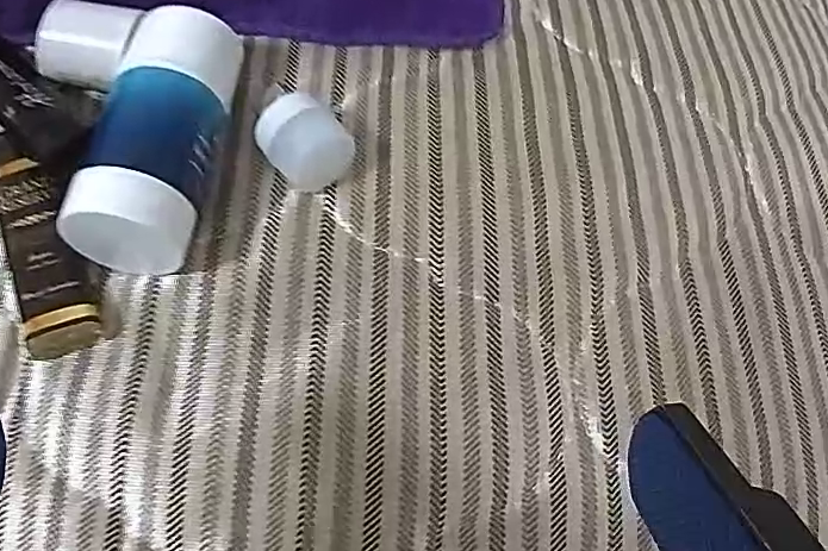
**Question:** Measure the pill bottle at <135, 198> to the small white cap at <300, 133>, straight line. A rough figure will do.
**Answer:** Straight line: 52 millimetres.

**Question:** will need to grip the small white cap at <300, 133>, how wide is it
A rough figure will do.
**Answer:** Around 30 millimetres across.

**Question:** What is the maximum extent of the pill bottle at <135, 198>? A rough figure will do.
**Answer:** It comes to about 81 millimetres.

